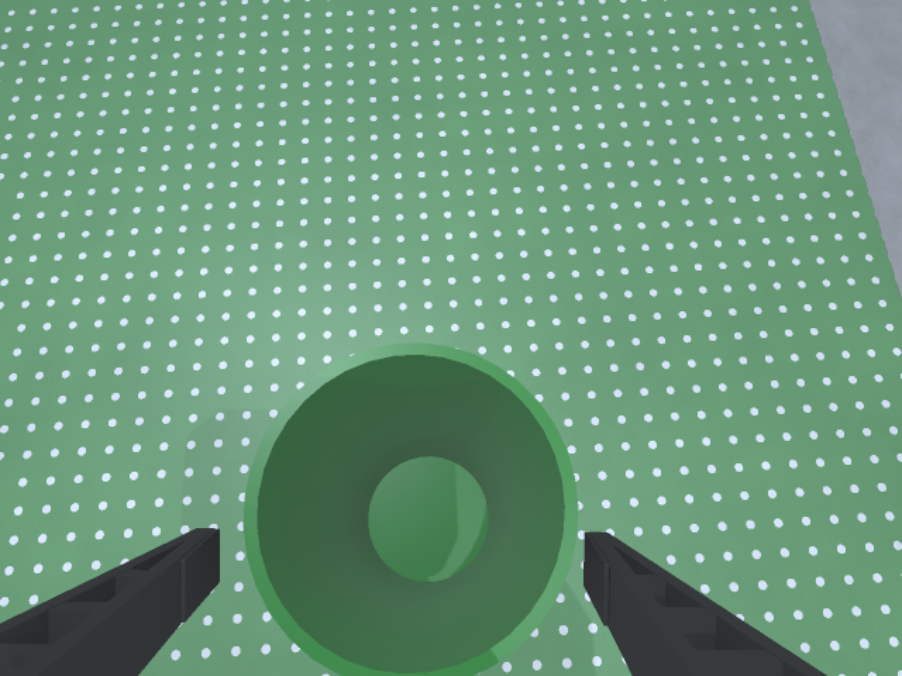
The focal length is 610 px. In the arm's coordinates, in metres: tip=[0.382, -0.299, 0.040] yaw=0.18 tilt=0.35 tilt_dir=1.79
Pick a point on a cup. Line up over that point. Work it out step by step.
Cup: at (410, 514)
Spot straight below the gripper: (420, 550)
Gap right in the picture ≈ -0.004 m
Gap up in the picture ≈ 0.013 m
Picture right, in the arm's axes = (cos(yaw), sin(yaw)) = (cos(0.18), sin(0.18)) = (0.984, 0.179)
Picture up, in the arm's axes = (-sin(yaw), cos(yaw)) = (-0.179, 0.984)
Move = gap right * picture right + gap up * picture up = -0.004 * (0.984, 0.179) + 0.013 * (-0.179, 0.984) = (-0.006, 0.012) m
New position = tip + move = (0.382, -0.299) + (-0.006, 0.012) = (0.376, -0.287) m
Distance to move = sqrt((-0.006)^2 + 0.012^2) = 0.013 m
Lined up to begin with (within 0.02 m)? 0.013 < 0.02, so yes
